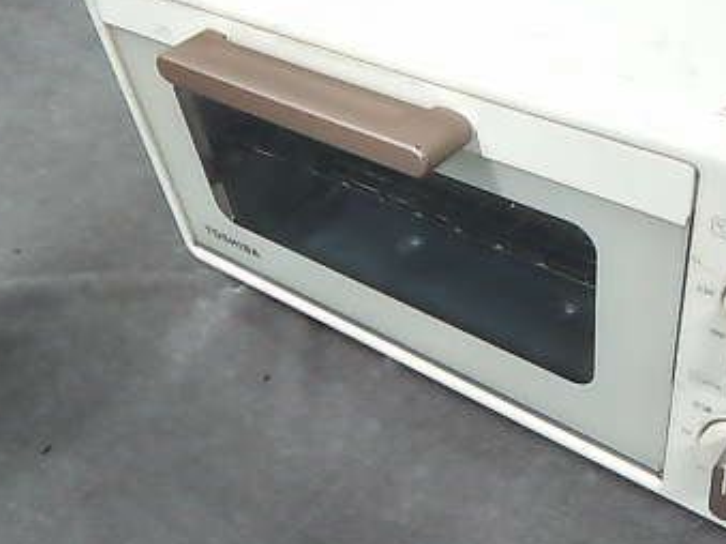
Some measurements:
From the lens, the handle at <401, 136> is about 33.0 centimetres away.
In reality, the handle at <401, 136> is 2.3 centimetres wide.
